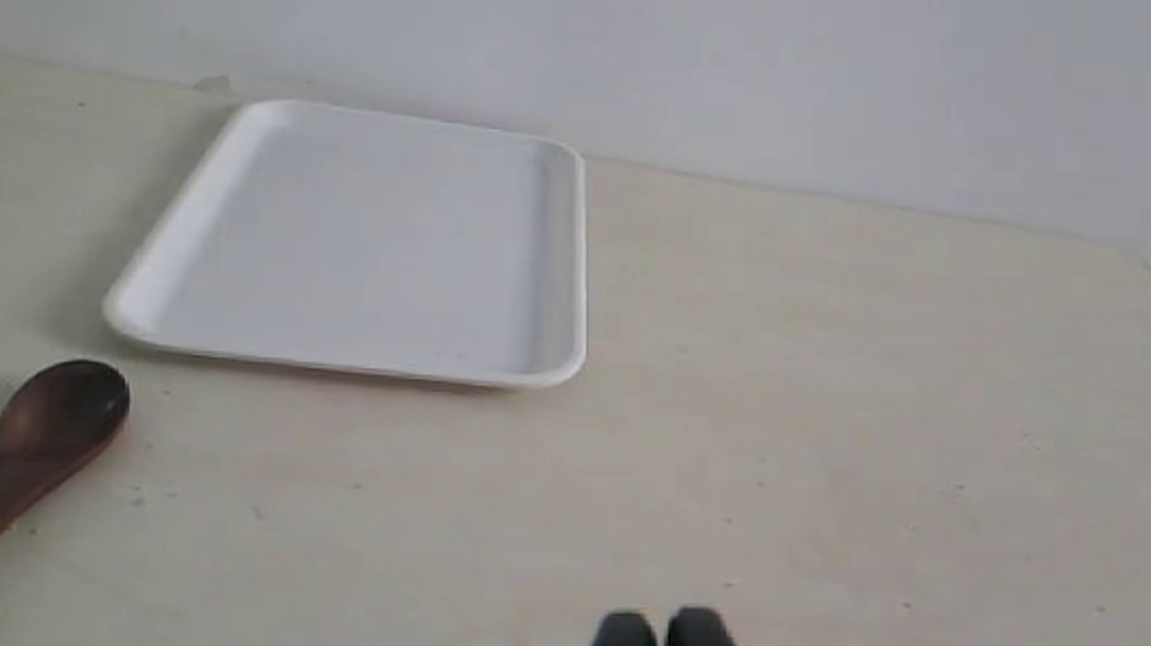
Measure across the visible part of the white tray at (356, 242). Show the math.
Actual size ~ 19.5 cm
Edges: (162, 218), (582, 265)
Apparent size = sqrt((582 - 162)**2 + (265 - 218)**2) = 423 px
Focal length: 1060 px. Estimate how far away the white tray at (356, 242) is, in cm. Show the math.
Depth = focal length * actual size / apparent size = 1060 * 19.5 / 423 = 48.9 cm
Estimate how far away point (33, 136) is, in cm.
55.6
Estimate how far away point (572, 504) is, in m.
0.403
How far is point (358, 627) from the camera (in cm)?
33.8
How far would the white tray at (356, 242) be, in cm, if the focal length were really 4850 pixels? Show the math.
Depth = focal length * actual size / apparent size = 4850 * 19.5 / 423 = 223.6 cm
